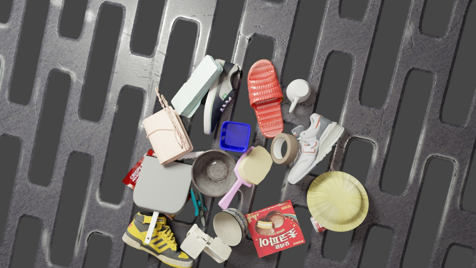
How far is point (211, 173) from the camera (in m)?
1.035
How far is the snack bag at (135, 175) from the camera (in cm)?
108.6
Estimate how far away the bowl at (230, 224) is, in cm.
106.1
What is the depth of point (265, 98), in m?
1.026
